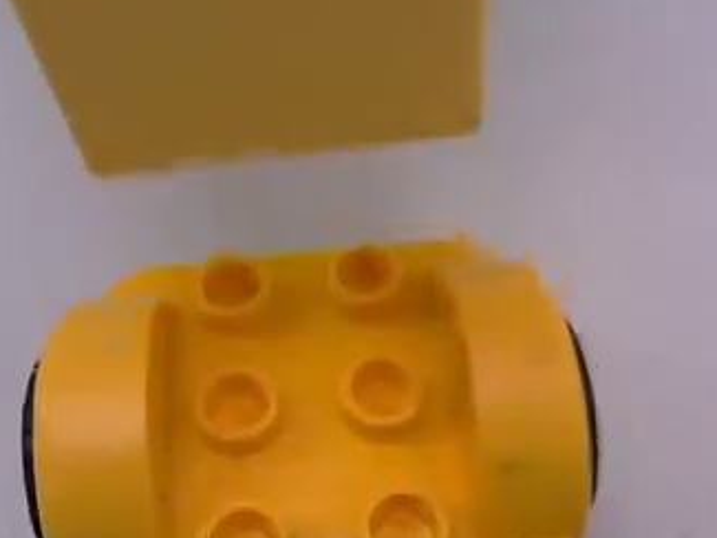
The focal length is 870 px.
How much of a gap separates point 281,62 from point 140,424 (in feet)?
0.13

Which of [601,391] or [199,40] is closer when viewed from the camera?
[199,40]

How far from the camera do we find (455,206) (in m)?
0.14

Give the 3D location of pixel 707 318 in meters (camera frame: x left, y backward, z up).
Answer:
(-0.052, -0.130, -0.008)

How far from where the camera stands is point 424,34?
2.49 inches

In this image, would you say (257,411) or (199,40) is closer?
(199,40)

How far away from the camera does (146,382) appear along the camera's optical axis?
0.288ft

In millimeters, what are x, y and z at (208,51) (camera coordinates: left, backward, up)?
(11, -63, 15)

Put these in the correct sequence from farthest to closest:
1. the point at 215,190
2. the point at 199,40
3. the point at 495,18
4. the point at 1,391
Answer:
the point at 495,18 > the point at 215,190 > the point at 1,391 > the point at 199,40

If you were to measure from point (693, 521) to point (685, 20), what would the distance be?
105mm

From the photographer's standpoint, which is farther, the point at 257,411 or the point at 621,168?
the point at 621,168

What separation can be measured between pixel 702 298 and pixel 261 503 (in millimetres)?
79

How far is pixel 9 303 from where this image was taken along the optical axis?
5.20 inches

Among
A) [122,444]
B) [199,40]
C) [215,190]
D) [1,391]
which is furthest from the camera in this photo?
[215,190]

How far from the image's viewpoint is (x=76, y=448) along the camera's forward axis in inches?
3.28

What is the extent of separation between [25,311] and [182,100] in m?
0.08

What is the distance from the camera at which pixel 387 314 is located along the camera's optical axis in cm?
9.9

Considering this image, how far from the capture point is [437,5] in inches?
2.44

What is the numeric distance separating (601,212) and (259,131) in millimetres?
89

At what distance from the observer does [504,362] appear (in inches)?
3.45

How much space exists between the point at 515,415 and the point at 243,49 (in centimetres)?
4.5

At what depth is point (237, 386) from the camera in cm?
9.6

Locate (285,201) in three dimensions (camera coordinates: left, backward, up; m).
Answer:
(0.012, -0.145, 0.011)
